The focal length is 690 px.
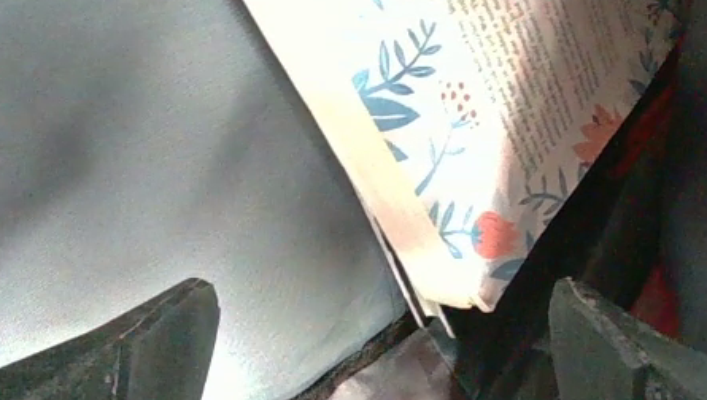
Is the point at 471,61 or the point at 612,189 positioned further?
the point at 612,189

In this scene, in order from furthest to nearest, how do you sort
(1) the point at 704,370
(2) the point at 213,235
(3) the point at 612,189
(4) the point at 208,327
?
(3) the point at 612,189 > (2) the point at 213,235 > (4) the point at 208,327 > (1) the point at 704,370

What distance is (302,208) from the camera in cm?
23.4

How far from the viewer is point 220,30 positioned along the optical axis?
0.200 meters

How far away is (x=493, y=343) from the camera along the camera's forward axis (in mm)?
277

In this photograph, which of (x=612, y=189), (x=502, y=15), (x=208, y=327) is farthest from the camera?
(x=612, y=189)

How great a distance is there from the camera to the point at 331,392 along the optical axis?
0.868 ft

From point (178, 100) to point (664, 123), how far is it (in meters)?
0.251

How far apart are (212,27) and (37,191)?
0.214 feet

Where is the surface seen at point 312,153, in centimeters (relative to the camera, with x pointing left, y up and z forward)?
(1.3, 1.6, 23.3)

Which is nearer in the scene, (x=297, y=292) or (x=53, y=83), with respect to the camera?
(x=53, y=83)

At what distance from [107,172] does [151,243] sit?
0.024 m

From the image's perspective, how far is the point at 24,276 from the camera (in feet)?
0.552

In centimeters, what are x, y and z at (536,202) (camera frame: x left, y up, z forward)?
(-6.7, -0.1, 24.8)

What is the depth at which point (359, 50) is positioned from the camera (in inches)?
7.92

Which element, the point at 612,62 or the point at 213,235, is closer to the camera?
the point at 213,235

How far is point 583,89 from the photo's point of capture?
26.3 cm

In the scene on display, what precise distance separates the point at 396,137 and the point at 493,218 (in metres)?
0.050

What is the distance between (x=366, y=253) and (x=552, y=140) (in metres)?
0.081

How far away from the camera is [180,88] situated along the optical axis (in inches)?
7.57

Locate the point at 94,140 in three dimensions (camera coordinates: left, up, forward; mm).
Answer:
(63, 15, 176)

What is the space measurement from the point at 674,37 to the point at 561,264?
11.8cm

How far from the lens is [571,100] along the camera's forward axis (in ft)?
0.845
